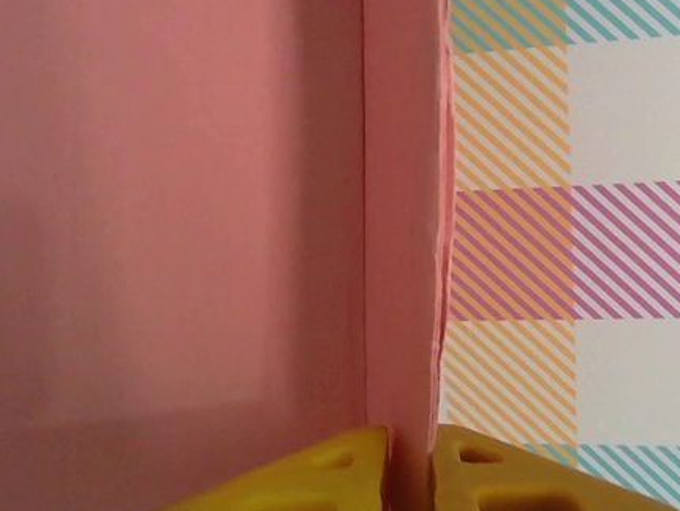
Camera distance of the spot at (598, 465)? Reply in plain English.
In camera coordinates, the spot at (598, 465) has a depth of 409 mm.
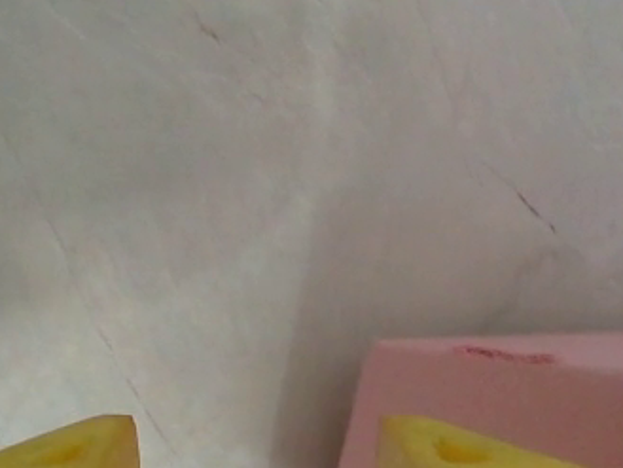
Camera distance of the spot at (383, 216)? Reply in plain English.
In camera coordinates, the spot at (383, 216) has a depth of 152 mm.
